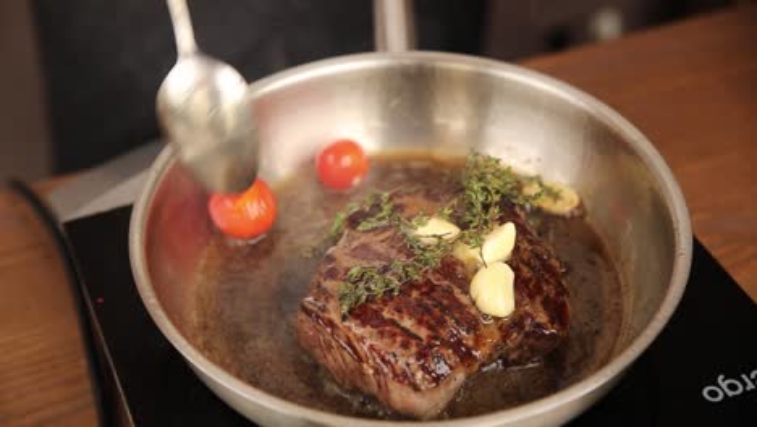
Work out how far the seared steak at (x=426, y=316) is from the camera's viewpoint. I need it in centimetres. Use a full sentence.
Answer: From where the picture was taken, the seared steak at (x=426, y=316) is about 51.0 cm away.
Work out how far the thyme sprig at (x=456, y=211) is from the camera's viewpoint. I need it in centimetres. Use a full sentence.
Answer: From where the picture was taken, the thyme sprig at (x=456, y=211) is about 56.0 cm away.
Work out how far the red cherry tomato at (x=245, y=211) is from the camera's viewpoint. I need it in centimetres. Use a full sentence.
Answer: From where the picture was taken, the red cherry tomato at (x=245, y=211) is about 58.4 cm away.
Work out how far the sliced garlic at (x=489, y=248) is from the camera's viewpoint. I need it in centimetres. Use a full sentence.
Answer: From where the picture was taken, the sliced garlic at (x=489, y=248) is about 52.6 cm away.
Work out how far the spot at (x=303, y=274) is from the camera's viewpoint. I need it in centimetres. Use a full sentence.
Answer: From where the picture was taken, the spot at (x=303, y=274) is about 58.1 cm away.
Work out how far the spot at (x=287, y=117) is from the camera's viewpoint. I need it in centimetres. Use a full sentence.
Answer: From where the picture was taken, the spot at (x=287, y=117) is about 63.0 cm away.
